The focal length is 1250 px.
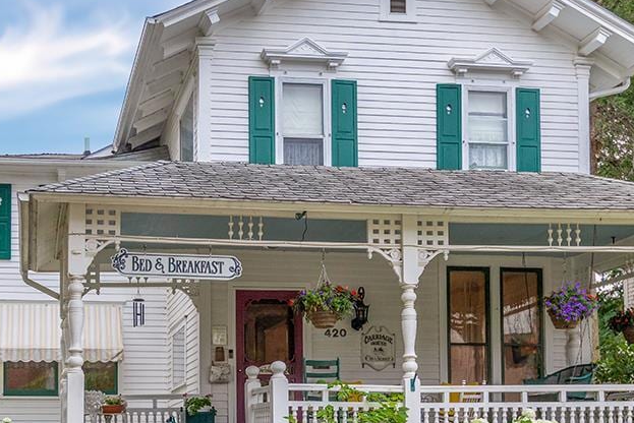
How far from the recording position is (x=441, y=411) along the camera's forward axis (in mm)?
15971

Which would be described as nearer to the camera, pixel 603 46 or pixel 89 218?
pixel 89 218

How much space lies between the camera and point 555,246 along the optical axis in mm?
16408

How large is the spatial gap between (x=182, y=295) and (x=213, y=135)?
3876 mm

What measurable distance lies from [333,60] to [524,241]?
384 cm

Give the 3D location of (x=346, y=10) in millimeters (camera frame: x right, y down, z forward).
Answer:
(436, -3010, 18840)

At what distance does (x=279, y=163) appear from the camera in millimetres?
18212

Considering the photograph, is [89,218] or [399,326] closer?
[89,218]

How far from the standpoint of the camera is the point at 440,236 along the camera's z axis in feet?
51.4

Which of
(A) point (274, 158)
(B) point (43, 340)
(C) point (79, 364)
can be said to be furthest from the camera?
(B) point (43, 340)

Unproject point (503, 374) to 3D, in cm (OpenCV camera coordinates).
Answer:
(280, 247, 1910)

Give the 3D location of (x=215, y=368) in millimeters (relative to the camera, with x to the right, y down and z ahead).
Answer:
(-1512, 2339, 18484)

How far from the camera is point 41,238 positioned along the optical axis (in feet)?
55.5

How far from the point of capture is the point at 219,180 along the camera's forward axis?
1579 cm

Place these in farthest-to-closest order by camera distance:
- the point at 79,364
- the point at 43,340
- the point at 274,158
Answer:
the point at 43,340 > the point at 274,158 > the point at 79,364

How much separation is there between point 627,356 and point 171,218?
24.6 feet

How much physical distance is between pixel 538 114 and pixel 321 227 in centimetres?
426

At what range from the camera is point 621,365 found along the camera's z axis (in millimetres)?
19067

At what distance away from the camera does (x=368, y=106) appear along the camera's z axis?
18.7m

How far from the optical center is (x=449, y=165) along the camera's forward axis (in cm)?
1882

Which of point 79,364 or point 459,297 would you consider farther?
point 459,297

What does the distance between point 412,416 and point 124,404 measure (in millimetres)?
6544

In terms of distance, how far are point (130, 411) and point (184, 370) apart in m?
2.00
